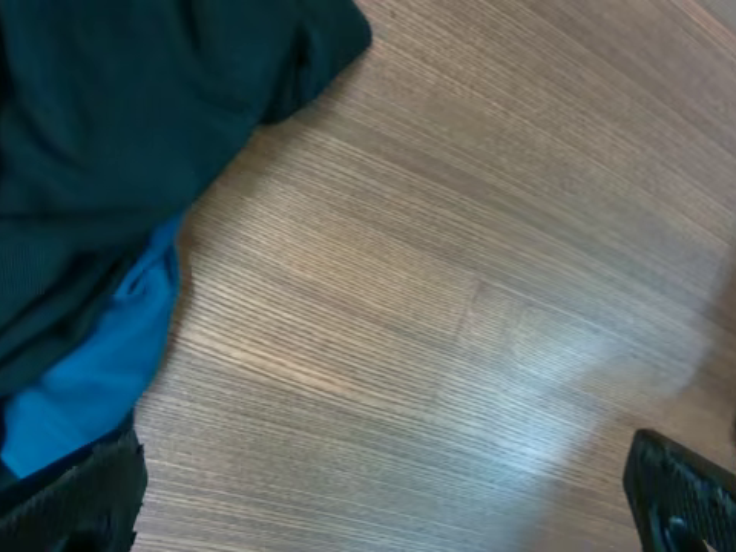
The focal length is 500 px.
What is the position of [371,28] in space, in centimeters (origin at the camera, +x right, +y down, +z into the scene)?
(0.2, -14.4, 28.9)

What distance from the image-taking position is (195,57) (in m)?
0.195

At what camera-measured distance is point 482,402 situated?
31.0 centimetres

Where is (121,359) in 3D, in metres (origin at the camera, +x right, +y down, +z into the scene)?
(-0.107, 0.036, 0.220)

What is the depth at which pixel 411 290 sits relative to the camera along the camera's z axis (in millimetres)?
296

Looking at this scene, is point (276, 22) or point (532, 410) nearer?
point (276, 22)

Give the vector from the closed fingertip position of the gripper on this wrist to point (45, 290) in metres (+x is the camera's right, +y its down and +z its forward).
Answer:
(-0.121, -0.029, 0.091)

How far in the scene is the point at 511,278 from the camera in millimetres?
319

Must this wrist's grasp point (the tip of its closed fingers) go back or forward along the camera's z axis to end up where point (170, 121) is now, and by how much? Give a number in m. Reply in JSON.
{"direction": "forward", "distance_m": 0.107}

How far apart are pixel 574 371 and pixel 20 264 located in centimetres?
31.3

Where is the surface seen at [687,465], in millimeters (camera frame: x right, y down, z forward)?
(50, 30, 75)

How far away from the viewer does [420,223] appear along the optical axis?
29.9cm

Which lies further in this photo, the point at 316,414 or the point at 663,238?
the point at 663,238

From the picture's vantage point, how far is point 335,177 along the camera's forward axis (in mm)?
283

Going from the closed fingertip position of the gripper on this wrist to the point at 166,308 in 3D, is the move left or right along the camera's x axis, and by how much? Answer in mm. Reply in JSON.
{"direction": "left", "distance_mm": 94}

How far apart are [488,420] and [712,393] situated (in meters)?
0.206

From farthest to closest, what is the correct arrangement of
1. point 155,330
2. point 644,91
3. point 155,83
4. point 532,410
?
point 644,91, point 532,410, point 155,330, point 155,83

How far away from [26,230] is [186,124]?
0.229ft

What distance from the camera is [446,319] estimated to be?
0.304 m

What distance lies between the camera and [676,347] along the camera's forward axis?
1.198 ft

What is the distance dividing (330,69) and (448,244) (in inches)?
4.77

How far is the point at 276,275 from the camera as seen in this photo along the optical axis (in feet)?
0.889

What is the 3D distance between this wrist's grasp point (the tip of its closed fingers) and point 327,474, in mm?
200

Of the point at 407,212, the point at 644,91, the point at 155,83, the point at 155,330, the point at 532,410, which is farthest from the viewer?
the point at 644,91

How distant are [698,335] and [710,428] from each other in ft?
0.246

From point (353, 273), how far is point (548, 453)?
180 millimetres

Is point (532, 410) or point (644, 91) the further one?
point (644, 91)
